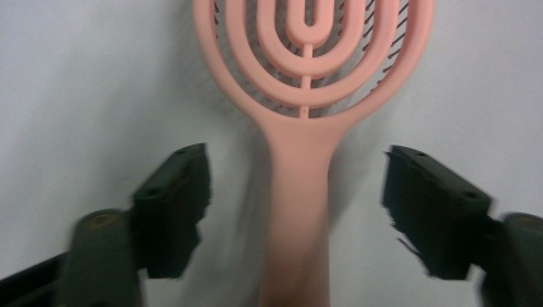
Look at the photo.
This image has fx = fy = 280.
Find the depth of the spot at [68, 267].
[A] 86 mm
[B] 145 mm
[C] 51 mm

[C]

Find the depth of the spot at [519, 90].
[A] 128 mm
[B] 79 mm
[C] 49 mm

[A]

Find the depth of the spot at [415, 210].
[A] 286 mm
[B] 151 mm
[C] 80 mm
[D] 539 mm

[C]

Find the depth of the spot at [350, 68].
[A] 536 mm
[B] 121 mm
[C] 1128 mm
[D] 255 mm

[B]

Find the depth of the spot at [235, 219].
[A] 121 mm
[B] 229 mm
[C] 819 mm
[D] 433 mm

[A]

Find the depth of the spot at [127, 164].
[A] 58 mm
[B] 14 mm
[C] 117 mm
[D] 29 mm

[C]

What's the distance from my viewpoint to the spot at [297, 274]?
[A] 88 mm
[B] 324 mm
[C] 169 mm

[A]

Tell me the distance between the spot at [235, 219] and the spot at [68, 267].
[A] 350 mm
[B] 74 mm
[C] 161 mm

[B]

